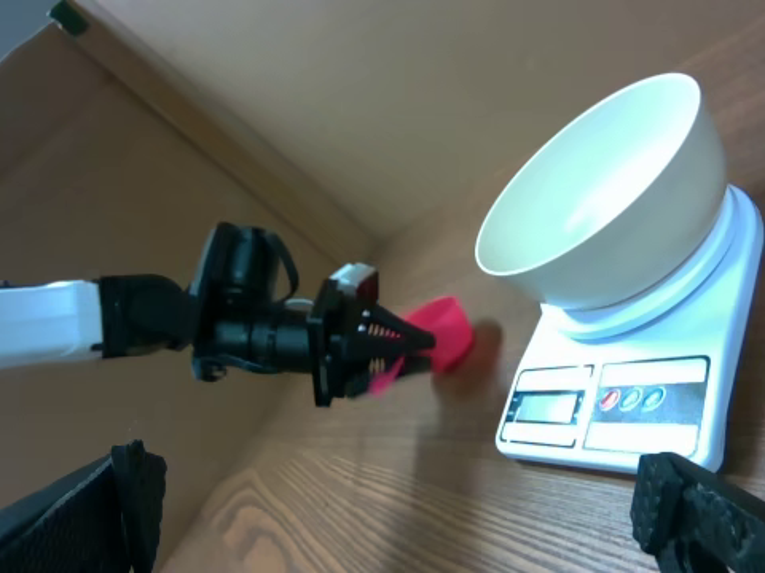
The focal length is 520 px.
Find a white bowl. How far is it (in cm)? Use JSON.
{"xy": [576, 198], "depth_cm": 40.3}
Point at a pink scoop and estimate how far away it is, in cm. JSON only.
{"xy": [439, 317], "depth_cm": 51.1}
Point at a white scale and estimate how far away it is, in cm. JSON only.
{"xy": [622, 384], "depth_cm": 29.7}
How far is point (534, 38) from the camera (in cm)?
62.5
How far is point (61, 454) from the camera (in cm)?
83.2
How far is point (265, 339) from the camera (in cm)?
43.1
